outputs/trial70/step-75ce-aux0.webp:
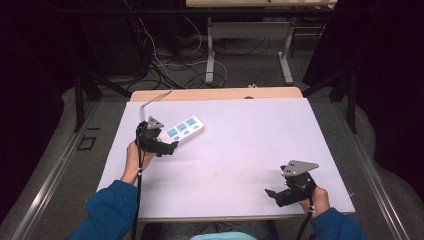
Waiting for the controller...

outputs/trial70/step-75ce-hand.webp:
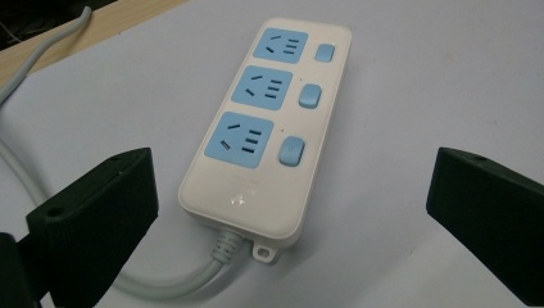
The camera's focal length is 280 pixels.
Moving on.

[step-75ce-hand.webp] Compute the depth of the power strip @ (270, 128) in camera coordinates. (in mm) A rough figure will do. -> 169 millimeters.
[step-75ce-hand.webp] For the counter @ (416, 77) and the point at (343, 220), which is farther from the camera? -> The counter @ (416, 77).
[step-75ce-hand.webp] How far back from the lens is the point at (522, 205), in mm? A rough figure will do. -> 65 millimeters.
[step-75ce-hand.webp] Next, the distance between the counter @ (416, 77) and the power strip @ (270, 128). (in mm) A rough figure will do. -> 131 millimeters.
